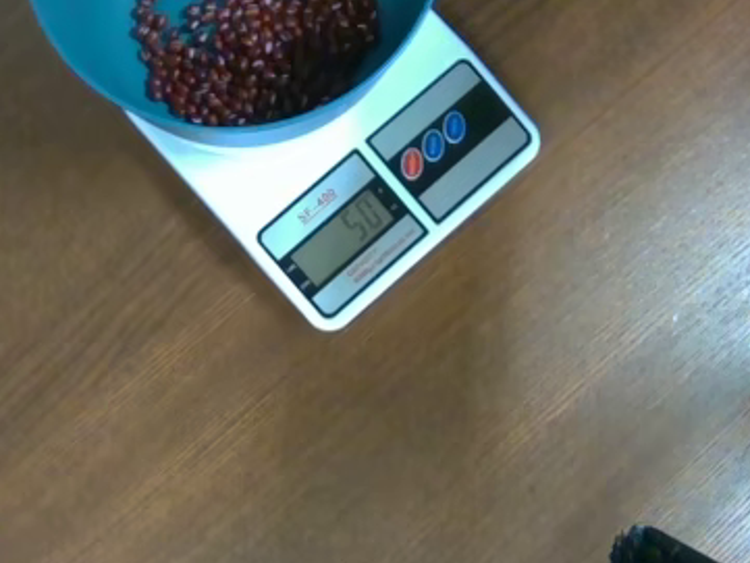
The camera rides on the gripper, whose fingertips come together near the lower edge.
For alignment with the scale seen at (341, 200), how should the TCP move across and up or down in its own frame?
Right by 1.6 cm, down by 2.3 cm.
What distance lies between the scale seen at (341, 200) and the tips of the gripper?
About 25.8 cm.
